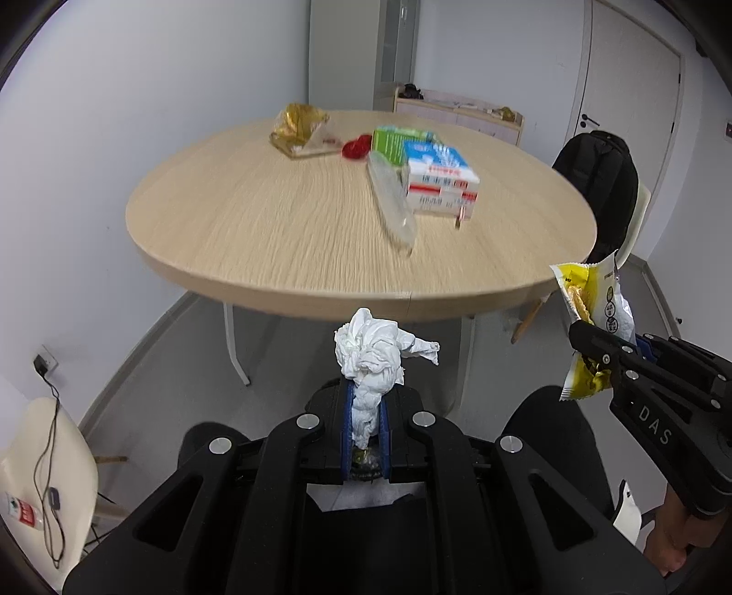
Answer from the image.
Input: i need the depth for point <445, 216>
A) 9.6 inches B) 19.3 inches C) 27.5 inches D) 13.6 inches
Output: A)
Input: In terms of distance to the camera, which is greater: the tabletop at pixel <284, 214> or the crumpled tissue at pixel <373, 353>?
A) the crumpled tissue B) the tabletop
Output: B)
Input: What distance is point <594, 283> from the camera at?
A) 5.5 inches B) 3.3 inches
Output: A)
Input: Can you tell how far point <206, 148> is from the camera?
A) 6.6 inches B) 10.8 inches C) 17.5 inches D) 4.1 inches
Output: C)
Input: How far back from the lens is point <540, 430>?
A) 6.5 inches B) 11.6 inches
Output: B)
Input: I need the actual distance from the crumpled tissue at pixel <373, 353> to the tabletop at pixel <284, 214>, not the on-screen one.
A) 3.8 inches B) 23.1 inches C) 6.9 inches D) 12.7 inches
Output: C)
